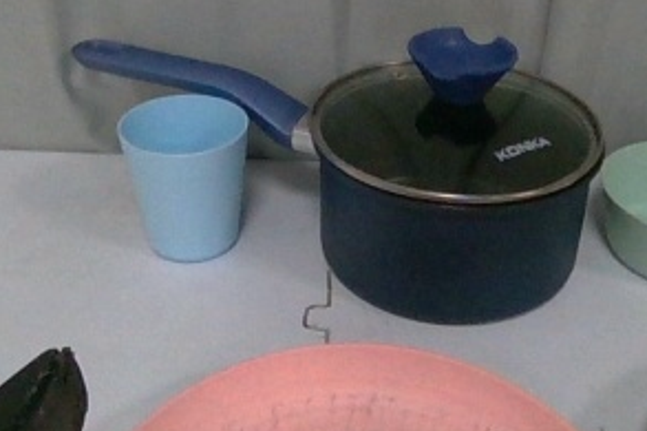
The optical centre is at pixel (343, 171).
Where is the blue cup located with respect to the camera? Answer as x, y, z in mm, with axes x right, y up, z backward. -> (-84, -25, -530)
